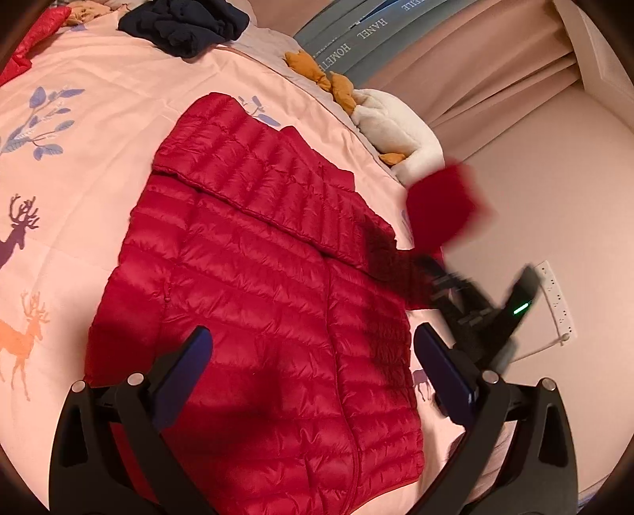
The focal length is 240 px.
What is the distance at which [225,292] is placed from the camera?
18.8 centimetres

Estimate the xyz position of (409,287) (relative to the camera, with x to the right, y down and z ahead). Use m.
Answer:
(0.175, 0.055, 0.425)

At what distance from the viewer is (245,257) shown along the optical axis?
21.9 centimetres

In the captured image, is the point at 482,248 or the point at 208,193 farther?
the point at 482,248

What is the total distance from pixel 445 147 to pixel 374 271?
1436mm

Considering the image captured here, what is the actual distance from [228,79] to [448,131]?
1377 millimetres

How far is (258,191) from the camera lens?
0.263 m

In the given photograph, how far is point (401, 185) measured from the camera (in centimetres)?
78.2

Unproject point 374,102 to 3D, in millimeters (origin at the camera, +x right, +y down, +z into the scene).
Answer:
(208, -537, 702)

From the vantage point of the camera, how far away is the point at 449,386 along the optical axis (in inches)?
2.85

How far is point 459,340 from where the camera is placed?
0.647 ft

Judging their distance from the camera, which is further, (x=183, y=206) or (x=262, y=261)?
(x=262, y=261)

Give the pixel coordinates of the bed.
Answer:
[79, 166]

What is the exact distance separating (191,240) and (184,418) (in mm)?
140

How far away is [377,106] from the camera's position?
0.703 m

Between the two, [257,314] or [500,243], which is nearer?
[257,314]

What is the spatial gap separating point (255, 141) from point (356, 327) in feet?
0.893

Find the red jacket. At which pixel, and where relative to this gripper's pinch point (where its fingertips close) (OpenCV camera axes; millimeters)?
(254, 309), offset (-50, 9, 68)

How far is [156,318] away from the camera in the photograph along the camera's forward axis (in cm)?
14.0
